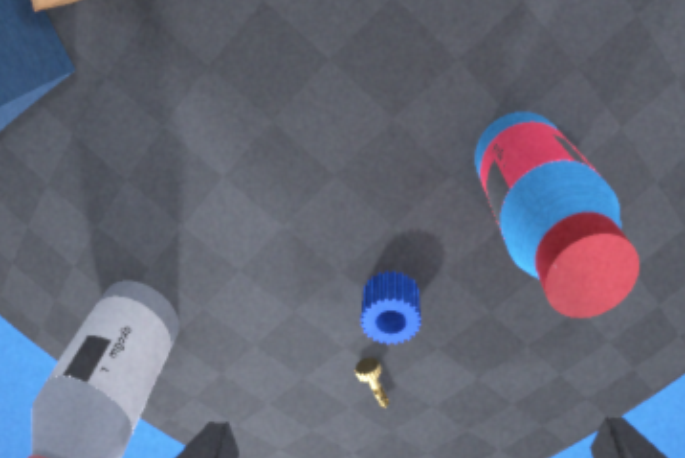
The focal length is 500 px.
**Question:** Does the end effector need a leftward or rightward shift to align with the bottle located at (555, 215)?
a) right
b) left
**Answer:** a) right

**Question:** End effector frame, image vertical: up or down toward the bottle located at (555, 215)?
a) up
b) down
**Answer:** a) up

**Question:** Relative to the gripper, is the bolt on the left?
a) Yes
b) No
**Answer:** a) Yes

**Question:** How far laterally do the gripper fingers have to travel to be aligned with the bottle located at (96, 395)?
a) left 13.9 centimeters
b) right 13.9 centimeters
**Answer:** a) left 13.9 centimeters

